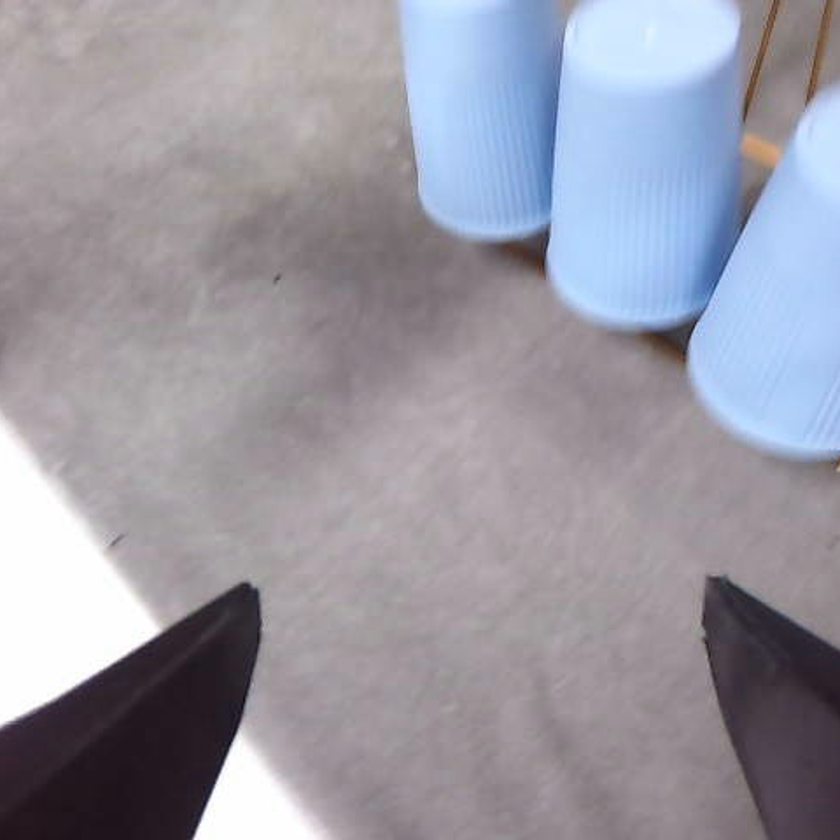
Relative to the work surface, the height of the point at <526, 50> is 5.0 inches.
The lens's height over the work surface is 12.5 inches.
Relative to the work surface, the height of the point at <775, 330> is 3.9 inches.
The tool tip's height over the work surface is 7.8 inches.
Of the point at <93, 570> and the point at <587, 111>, the point at <587, 111> is higher.
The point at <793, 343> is 3.8 inches above the work surface.
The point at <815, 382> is 3.3 inches above the work surface.
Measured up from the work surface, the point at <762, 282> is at 4.4 inches.
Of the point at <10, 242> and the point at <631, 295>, the point at <10, 242> is lower.
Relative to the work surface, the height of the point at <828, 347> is 3.9 inches.
